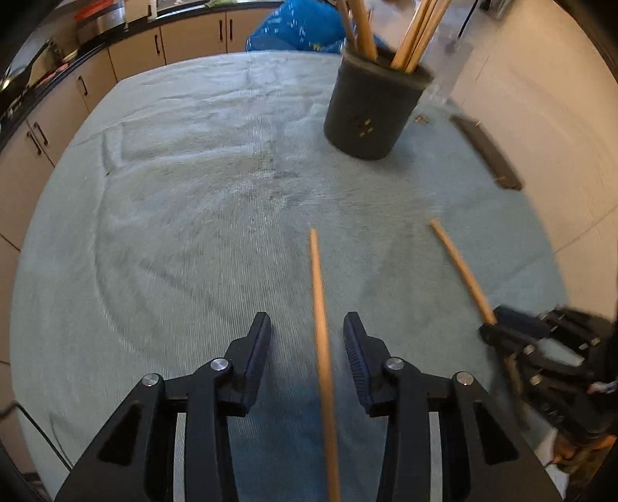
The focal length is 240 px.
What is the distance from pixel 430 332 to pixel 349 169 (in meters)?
0.151

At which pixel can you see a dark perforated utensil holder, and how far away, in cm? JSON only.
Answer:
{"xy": [371, 104], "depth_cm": 15.7}

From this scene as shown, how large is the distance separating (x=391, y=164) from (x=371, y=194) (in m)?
0.055

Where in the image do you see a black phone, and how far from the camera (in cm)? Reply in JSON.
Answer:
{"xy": [491, 151], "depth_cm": 27.5}

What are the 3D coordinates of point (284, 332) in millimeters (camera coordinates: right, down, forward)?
(-14, 45, 136)

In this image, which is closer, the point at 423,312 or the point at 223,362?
the point at 223,362

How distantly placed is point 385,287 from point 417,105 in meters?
0.328

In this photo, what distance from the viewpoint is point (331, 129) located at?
0.204m

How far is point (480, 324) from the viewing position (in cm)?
15.3

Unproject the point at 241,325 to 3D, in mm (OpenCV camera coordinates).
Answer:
(-40, 41, 134)

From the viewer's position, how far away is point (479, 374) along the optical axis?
0.442ft

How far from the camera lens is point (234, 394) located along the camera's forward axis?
0.068m

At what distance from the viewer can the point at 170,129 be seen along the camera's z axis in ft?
0.657

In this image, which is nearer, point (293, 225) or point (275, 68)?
point (293, 225)

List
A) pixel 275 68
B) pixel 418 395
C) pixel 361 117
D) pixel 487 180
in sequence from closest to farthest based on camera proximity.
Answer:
1. pixel 418 395
2. pixel 361 117
3. pixel 487 180
4. pixel 275 68

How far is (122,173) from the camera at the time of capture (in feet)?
0.551

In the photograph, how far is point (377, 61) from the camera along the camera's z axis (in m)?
0.124

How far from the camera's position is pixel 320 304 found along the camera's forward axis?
0.478 feet

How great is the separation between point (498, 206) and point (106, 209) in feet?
1.402

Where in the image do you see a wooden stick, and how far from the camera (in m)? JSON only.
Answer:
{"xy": [323, 348], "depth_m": 0.134}
